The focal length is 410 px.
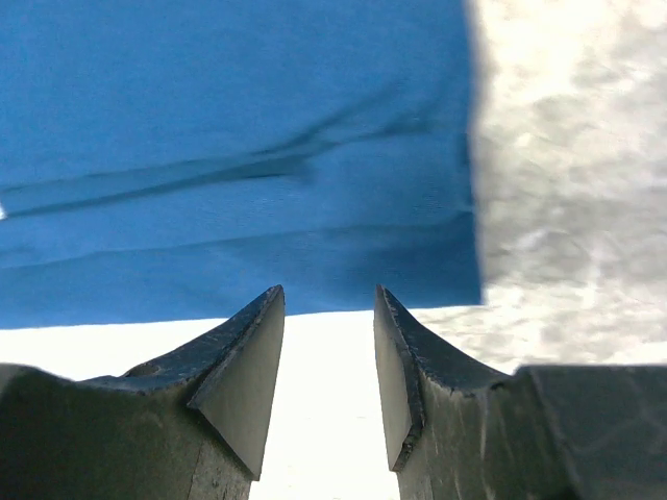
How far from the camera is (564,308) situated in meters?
0.174

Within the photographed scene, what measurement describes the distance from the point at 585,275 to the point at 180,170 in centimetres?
18.8

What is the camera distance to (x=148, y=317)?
0.235 metres

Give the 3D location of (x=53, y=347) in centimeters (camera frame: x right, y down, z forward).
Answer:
(-19.0, 6.6, 26.6)

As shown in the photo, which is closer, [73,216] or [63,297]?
[73,216]

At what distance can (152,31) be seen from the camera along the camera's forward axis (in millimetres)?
180

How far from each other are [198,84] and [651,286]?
0.209 metres

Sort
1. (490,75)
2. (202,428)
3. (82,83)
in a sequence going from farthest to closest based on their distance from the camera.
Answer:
(82,83) → (490,75) → (202,428)

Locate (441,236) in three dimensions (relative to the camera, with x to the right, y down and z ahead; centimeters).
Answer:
(4.3, -0.5, 17.7)

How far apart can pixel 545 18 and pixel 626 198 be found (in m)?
0.074

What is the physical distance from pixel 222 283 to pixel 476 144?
0.141 meters

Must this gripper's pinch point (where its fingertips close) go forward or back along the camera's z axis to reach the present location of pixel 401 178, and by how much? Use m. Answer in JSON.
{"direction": "forward", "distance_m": 0.024}

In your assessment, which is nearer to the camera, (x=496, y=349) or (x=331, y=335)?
(x=496, y=349)

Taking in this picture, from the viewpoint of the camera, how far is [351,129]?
172mm

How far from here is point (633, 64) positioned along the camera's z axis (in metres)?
0.142

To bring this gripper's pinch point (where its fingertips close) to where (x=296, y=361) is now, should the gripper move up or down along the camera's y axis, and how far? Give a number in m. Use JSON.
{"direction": "down", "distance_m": 0.043}

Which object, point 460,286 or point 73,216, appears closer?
point 460,286

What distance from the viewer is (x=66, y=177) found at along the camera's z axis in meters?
0.218

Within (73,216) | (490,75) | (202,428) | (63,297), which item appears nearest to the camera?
(202,428)

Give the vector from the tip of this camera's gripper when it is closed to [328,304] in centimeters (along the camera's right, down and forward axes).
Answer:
(-0.1, 0.9, 5.2)

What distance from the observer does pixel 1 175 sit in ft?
0.748

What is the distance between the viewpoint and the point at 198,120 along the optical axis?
0.611 feet

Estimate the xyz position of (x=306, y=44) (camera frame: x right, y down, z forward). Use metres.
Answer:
(-0.014, -0.082, 0.165)

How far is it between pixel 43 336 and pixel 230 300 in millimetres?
150

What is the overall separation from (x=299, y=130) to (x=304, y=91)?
0.054 ft

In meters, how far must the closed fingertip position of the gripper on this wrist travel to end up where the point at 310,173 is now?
0.062

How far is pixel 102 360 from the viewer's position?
258mm
